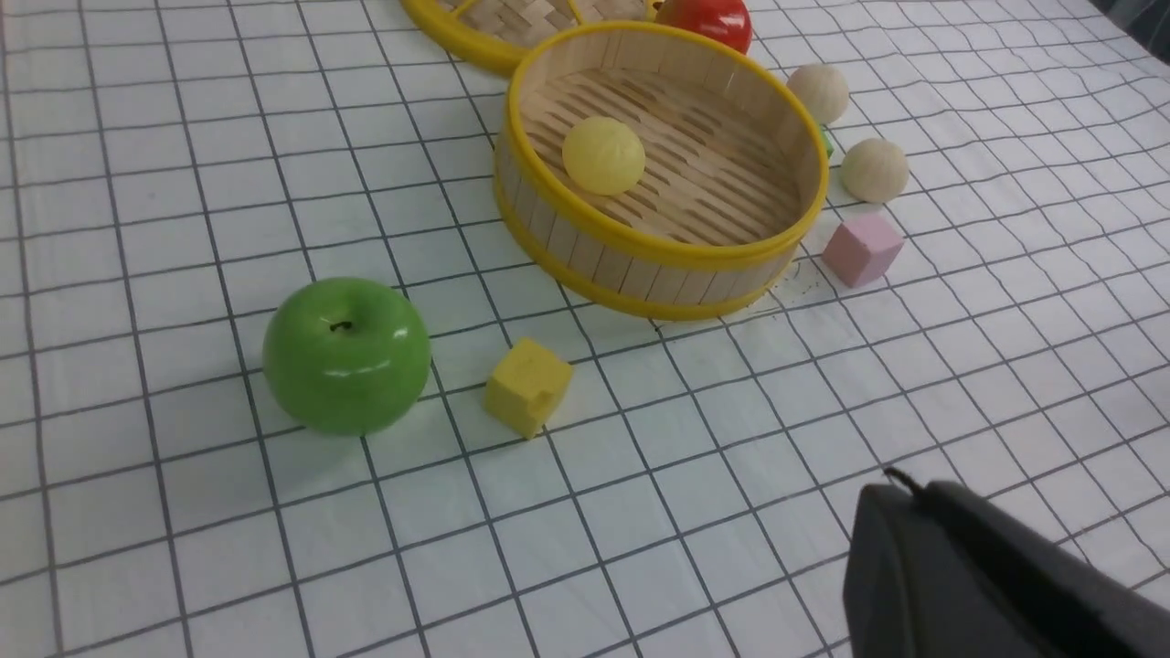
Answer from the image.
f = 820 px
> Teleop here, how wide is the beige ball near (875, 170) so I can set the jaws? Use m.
0.050 metres
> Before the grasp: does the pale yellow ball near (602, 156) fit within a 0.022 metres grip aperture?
no
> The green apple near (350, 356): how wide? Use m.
0.079 metres
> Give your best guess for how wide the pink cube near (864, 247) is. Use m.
0.049 metres
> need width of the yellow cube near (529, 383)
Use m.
0.039 metres
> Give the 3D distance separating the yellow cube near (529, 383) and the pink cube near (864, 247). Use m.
0.261 metres
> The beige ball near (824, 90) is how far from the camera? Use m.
0.656 metres
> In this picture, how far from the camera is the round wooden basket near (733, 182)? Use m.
0.580 metres
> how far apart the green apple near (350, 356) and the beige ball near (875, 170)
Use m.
0.421 metres
